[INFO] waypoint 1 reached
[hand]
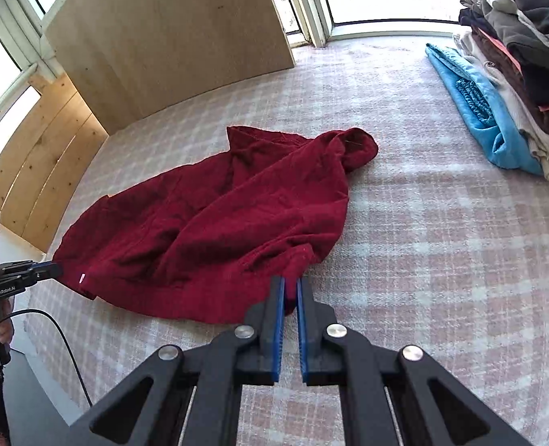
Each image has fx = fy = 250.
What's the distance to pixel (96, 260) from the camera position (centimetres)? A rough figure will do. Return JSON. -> {"value_cm": 26}
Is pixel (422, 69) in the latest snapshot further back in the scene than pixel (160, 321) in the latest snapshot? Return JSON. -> {"value": true}
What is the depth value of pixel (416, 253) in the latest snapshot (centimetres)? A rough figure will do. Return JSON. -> {"value_cm": 17}
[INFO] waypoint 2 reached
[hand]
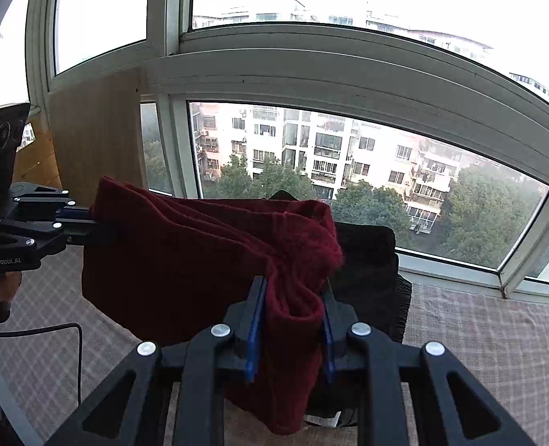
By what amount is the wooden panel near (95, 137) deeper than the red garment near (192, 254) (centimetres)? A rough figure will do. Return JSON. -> {"value_cm": 35}
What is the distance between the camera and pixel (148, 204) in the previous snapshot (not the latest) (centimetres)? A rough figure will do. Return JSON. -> {"value_cm": 26}
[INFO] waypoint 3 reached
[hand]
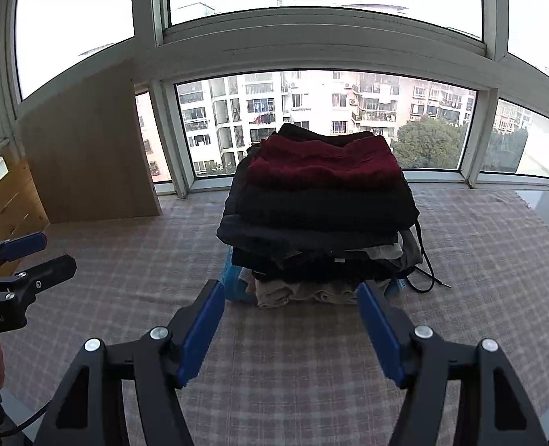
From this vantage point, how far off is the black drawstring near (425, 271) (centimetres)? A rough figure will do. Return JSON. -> {"value_cm": 41}
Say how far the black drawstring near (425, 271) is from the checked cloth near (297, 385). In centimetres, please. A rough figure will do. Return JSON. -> {"value_cm": 31}
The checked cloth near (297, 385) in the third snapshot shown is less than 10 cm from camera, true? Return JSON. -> {"value": false}
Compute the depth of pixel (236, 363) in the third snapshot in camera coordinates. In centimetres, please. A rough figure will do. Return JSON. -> {"value_cm": 32}
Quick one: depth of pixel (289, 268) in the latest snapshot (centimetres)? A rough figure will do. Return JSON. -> {"value_cm": 34}
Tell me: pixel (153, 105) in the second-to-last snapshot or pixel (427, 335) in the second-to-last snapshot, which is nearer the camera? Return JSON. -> {"value": "pixel (427, 335) in the second-to-last snapshot"}
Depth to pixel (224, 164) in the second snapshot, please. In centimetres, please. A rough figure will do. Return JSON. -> {"value_cm": 56}
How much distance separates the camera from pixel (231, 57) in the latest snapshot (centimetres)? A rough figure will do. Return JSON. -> {"value_cm": 43}
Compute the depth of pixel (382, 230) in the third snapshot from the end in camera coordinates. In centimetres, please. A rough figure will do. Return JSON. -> {"value_cm": 19}
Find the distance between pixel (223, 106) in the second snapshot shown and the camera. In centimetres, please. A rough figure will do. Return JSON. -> {"value_cm": 46}
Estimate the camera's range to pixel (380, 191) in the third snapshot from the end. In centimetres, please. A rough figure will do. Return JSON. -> {"value_cm": 20}
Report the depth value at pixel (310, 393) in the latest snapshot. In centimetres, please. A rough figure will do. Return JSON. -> {"value_cm": 28}
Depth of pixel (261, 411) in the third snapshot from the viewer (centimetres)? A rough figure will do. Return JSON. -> {"value_cm": 27}
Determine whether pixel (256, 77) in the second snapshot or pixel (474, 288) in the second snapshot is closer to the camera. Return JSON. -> {"value": "pixel (256, 77) in the second snapshot"}
